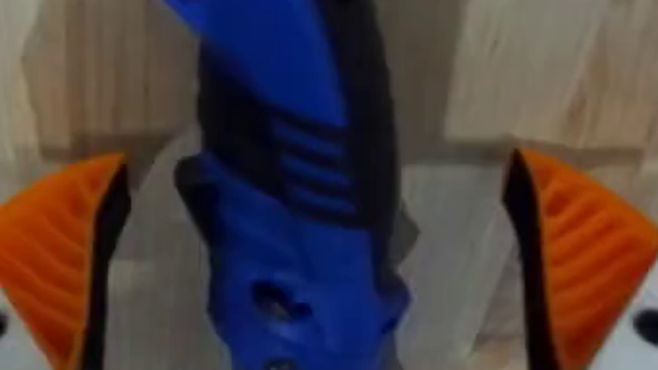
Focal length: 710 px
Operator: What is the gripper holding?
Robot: The gripper isn't holding anything.
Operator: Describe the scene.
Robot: A blue and black object that looks like a tool lies on a light wooden surface made of joined strips. An orange gripper finger with a black edge is visible on each side of it. The picture is dim and blurry.
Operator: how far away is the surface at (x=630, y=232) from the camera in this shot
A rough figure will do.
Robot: approx. 165 millimetres
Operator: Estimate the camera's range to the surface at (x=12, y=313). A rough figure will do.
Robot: approx. 151 millimetres
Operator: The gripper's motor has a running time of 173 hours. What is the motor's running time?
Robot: 173 hours
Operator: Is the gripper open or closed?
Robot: The gripper is open, with its two orange fingers well apart.
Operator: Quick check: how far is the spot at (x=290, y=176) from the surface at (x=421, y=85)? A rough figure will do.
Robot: approx. 52 millimetres
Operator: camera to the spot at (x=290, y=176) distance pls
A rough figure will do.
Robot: approx. 162 millimetres
